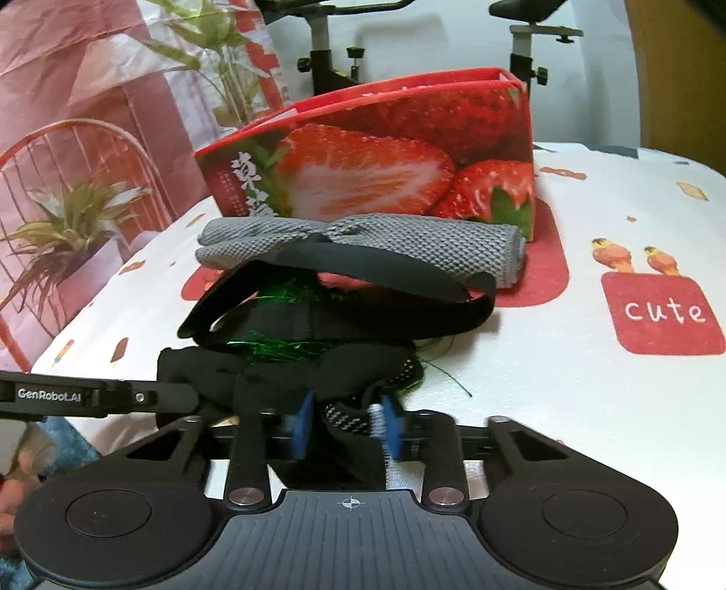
Would the potted plant seen at (76, 213) be more than 300 mm from the camera in this shot?
[1] No [2] Yes
-> 2
What's the depth to the cloth seen at (408, 245)?
[1] 233 mm [2] 2435 mm [3] 510 mm [4] 1114 mm
-> 1
What's the straight distance from the spot at pixel (319, 47) over to the exercise bike seen at (327, 41)?
[1] 20 mm [2] 33 mm
-> 2
If you stretched a string from the cloth seen at (408, 245) straight to the spot at pixel (257, 339), how long would it be?
[1] 231 mm [2] 122 mm
-> 2
Say whether the spot at pixel (306, 37) is located less than 710 mm from the camera that shot this.
[1] Yes [2] No
-> 2
The exercise bike seen at (327, 41): more than 400 mm from the lens or not?
[1] Yes [2] No
-> 1
Of the two, the spot at pixel (532, 250) and the spot at pixel (393, 31), which one is farther back?
[1] the spot at pixel (393, 31) [2] the spot at pixel (532, 250)
-> 1
